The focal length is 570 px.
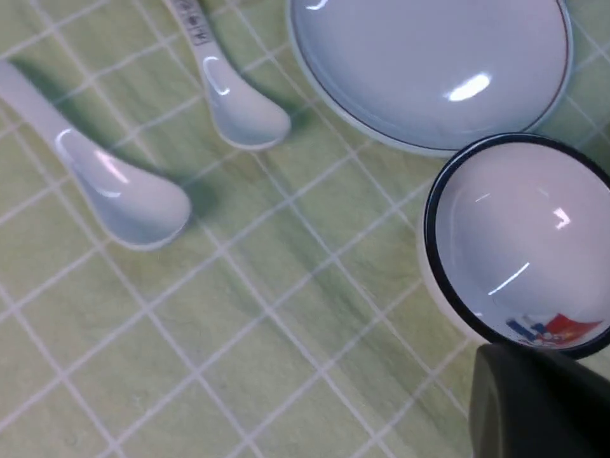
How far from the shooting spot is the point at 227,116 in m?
0.316

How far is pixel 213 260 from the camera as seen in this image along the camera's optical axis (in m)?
0.299

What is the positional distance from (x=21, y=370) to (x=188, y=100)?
16.2 centimetres

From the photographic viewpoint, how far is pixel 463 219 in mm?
295

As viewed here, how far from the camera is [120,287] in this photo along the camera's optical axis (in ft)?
0.942

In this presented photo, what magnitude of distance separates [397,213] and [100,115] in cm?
17.1

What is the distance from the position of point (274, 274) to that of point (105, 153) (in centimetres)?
10.8

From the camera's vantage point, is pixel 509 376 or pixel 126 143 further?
pixel 126 143

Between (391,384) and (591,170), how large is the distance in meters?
0.150

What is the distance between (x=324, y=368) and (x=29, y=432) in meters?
0.141

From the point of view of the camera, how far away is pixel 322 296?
30.3cm

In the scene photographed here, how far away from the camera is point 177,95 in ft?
1.057

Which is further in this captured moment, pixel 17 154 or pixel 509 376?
pixel 17 154

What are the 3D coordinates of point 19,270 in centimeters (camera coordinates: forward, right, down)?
(28.2, -13.9, 2.0)

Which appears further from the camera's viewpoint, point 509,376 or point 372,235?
point 372,235

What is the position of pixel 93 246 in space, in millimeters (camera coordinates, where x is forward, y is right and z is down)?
(291, -107, 9)

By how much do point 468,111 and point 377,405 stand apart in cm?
18.0

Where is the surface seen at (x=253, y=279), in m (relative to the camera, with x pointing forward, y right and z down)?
(0.300, -0.027, 0.026)

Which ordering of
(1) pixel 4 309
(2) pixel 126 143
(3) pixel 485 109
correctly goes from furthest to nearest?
(3) pixel 485 109 > (2) pixel 126 143 > (1) pixel 4 309

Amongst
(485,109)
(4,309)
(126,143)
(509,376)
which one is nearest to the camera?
(509,376)

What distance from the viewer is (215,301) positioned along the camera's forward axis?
293mm

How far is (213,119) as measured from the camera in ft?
1.034

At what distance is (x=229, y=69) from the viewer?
32.6 cm
